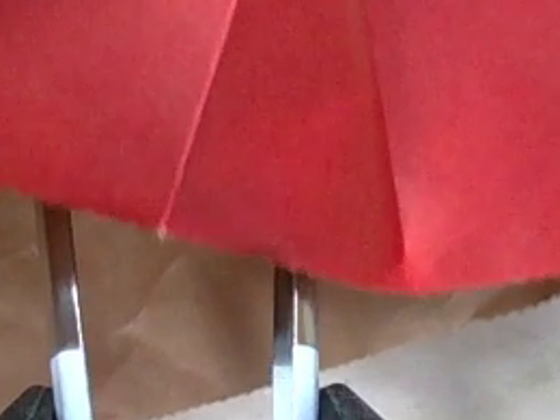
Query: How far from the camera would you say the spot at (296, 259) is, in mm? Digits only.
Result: 118
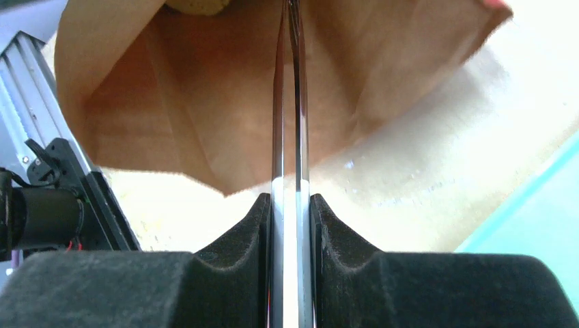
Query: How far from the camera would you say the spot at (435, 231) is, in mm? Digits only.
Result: 222
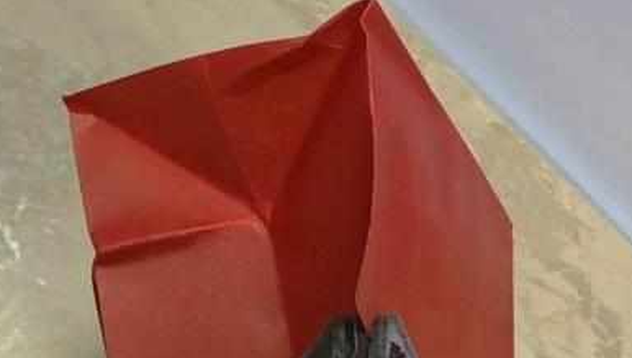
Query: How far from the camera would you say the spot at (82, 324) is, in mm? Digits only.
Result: 321
